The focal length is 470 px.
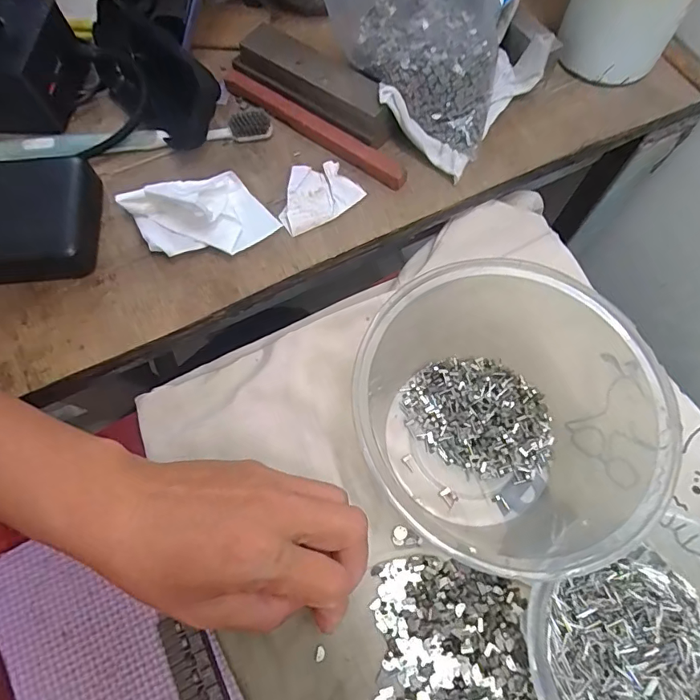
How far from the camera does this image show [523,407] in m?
0.282

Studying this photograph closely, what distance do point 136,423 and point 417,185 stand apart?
231 mm

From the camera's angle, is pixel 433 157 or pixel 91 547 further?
pixel 433 157

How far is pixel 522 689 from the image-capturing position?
0.741 ft

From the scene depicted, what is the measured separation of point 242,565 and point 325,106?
10.69 inches

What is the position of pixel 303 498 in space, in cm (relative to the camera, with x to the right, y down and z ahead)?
(-2.1, 6.8, 21.7)

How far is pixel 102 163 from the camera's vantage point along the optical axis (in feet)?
1.028

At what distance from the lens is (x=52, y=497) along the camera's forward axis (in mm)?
201

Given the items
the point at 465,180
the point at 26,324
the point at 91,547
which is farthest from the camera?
the point at 465,180

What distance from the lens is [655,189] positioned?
1.470 ft

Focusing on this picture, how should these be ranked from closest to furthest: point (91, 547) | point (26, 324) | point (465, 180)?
1. point (91, 547)
2. point (26, 324)
3. point (465, 180)

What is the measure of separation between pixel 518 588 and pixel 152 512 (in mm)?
186

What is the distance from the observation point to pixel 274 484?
0.217 metres

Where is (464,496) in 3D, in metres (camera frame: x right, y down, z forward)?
(0.065, 0.083, 0.270)

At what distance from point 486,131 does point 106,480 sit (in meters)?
0.309

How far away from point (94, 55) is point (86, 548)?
11.99 inches

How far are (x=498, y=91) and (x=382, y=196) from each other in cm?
11.2

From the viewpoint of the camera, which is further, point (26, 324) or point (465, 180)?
point (465, 180)

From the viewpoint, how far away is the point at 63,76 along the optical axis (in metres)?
0.320

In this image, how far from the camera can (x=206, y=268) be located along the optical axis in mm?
286

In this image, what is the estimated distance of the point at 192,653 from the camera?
230 millimetres

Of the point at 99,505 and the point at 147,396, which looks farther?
the point at 147,396

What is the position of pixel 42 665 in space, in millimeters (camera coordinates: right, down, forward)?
(-154, 158, 238)
